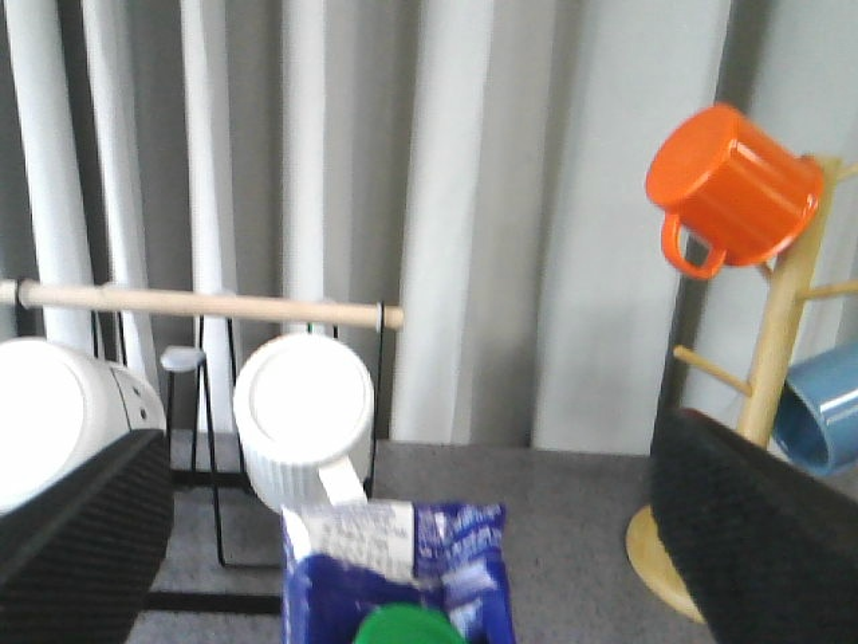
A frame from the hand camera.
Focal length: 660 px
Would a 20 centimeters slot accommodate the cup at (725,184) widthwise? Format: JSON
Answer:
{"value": true}
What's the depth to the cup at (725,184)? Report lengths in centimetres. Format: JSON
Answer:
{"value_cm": 34.7}
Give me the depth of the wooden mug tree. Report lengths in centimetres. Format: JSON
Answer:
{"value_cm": 39.9}
